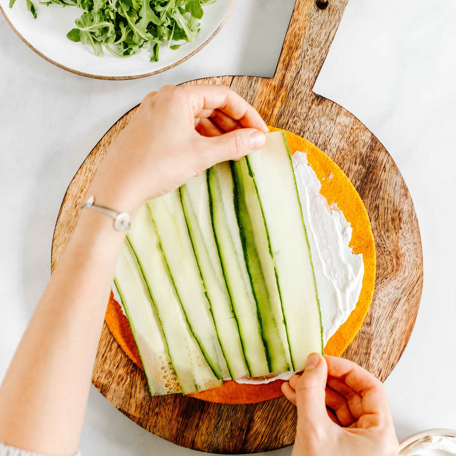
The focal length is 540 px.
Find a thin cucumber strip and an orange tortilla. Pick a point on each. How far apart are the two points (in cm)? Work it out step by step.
Thin cucumber strip: pixel (288, 246), depth: about 52.7 cm
Orange tortilla: pixel (344, 333), depth: about 55.2 cm
Difference across the image: about 10.7 cm
Depth difference = 55.2 - 52.7 = 2.5 cm
Distance = sqrt(difference across the image^2 + depth difference^2) = sqrt(10.7^2 + 2.5^2) = 11.0 cm
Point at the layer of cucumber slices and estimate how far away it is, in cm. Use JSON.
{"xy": [222, 276], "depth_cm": 53.4}
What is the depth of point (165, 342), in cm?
54.9
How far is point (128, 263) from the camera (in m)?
0.546
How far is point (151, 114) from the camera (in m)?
0.467
